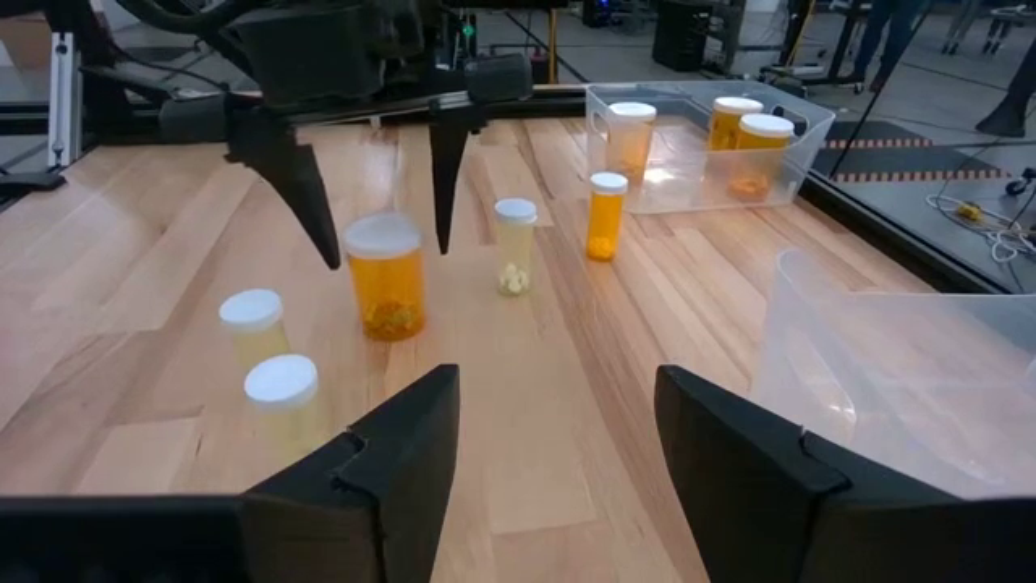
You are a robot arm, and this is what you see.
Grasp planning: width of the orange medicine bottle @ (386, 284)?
approx. 0.041 m
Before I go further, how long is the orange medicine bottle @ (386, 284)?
approx. 0.077 m
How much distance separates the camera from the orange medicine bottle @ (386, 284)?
approx. 0.300 m
